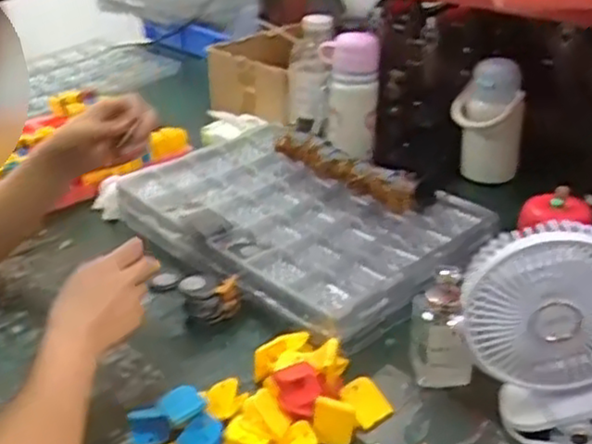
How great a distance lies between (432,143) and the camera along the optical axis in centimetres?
111.3

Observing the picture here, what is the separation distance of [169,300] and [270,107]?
20.62 inches

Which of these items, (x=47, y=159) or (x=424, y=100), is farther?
(x=424, y=100)

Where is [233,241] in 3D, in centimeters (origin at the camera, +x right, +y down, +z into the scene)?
(-7.7, 2.4, 88.2)

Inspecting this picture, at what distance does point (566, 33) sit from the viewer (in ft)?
3.31

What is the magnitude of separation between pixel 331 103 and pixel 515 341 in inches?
22.80

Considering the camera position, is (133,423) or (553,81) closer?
(133,423)

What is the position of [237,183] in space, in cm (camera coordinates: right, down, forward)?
(-8.3, -5.4, 102.8)

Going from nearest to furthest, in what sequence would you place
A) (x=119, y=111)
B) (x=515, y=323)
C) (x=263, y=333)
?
(x=515, y=323) < (x=119, y=111) < (x=263, y=333)

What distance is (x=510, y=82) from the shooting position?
39.61 inches

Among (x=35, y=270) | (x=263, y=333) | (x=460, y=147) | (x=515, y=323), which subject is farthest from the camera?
(x=460, y=147)

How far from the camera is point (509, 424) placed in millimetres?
644

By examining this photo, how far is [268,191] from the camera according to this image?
996 mm

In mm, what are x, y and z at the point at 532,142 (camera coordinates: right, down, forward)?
(387, -130, 1176)

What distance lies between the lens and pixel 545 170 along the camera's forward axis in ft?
3.75

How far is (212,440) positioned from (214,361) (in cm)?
16.3

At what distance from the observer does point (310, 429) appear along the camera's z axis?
2.057 feet

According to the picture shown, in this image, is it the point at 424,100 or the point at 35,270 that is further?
the point at 424,100

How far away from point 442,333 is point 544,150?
0.57 meters

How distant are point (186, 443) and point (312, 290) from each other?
9.47 inches

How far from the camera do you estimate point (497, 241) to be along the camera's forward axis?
1.975ft

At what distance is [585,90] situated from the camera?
3.355 ft

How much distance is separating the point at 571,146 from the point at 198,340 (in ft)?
2.04
